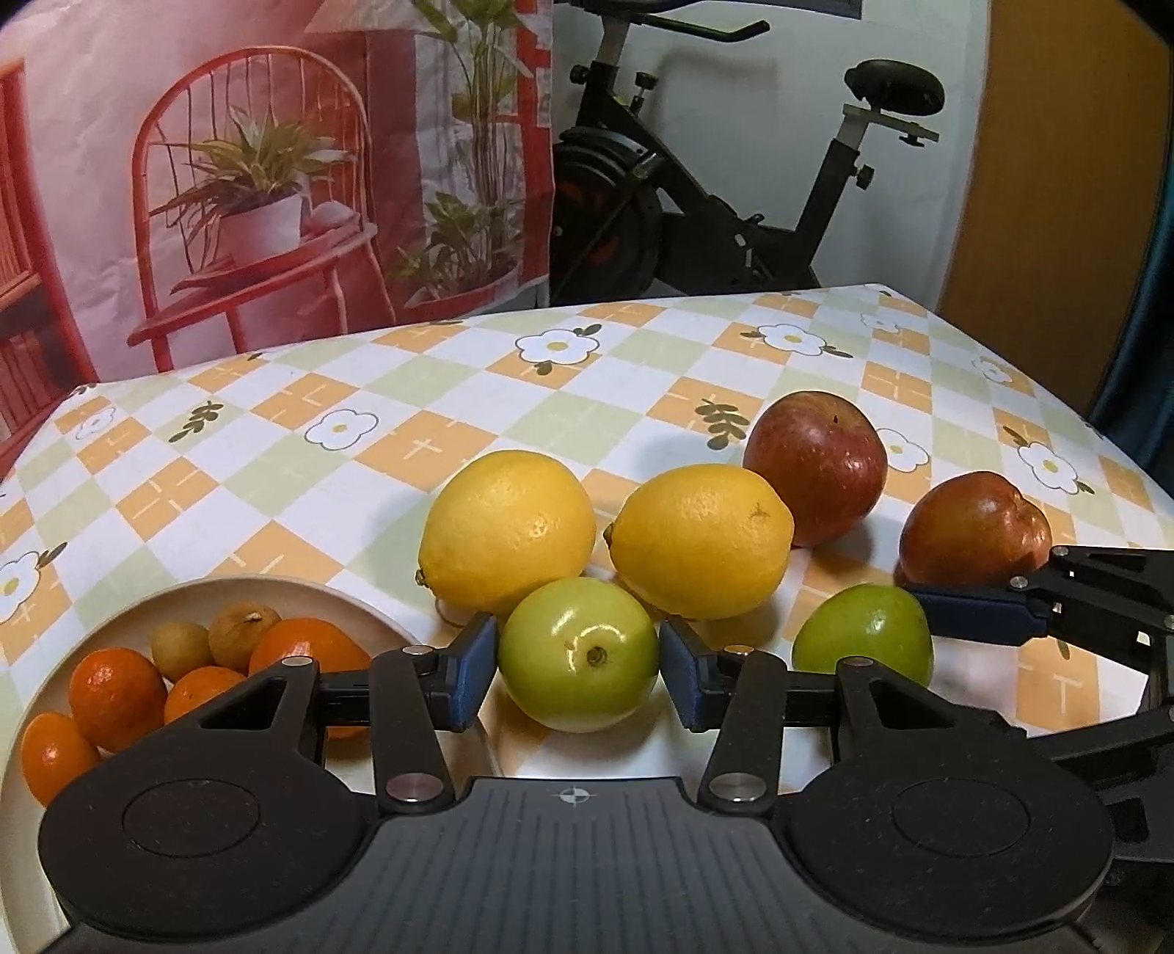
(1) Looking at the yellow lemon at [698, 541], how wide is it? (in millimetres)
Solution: Approximately 59 millimetres.
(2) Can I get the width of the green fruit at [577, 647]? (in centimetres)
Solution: Probably around 4 centimetres.
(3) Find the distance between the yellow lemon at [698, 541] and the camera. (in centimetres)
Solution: I'd say 17 centimetres.
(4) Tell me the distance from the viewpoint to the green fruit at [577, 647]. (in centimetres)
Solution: That's 14 centimetres.
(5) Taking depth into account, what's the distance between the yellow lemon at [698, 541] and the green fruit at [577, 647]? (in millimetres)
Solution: ~56 millimetres
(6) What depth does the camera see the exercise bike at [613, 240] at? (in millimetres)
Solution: The depth is 1230 millimetres.
